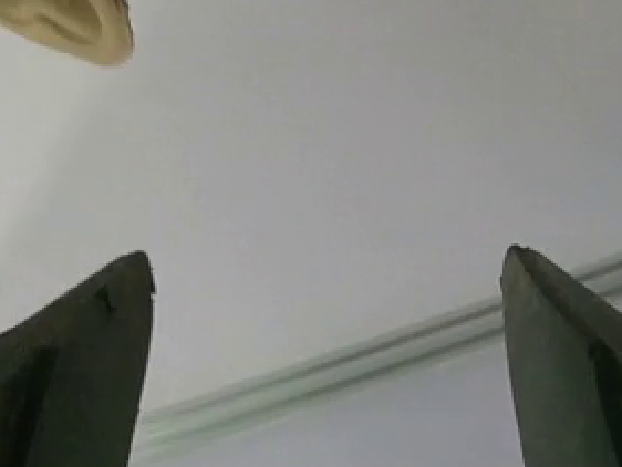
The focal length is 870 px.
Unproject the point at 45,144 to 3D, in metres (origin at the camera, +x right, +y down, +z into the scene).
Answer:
(-0.208, -0.070, 0.683)

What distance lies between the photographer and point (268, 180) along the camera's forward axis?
746mm

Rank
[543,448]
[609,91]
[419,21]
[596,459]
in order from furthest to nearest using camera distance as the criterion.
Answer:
[609,91]
[419,21]
[543,448]
[596,459]

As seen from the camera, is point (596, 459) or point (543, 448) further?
point (543, 448)

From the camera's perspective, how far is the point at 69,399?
9.8 centimetres

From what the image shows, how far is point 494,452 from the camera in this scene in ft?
2.329

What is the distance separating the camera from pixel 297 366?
855 millimetres

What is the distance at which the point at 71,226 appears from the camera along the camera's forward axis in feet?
2.409

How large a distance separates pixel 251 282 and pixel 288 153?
138 millimetres

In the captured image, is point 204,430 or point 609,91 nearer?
point 609,91

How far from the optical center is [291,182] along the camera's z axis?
2.461ft

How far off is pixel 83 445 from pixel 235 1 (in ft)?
1.907

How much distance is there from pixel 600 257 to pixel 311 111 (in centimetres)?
32.6

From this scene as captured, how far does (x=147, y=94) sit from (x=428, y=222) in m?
0.280

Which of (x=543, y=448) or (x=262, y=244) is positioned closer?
(x=543, y=448)

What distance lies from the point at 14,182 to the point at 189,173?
0.456ft

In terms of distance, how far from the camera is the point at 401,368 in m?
0.810

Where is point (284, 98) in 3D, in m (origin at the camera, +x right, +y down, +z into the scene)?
(-0.022, -0.110, 0.702)

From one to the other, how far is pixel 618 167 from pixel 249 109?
13.58 inches

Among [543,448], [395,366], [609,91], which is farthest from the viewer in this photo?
[395,366]

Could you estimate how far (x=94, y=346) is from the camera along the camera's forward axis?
10.8 centimetres

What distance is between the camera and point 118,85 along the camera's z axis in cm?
67.2

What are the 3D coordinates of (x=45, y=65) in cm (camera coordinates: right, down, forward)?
(-19.7, -12.5, 63.9)
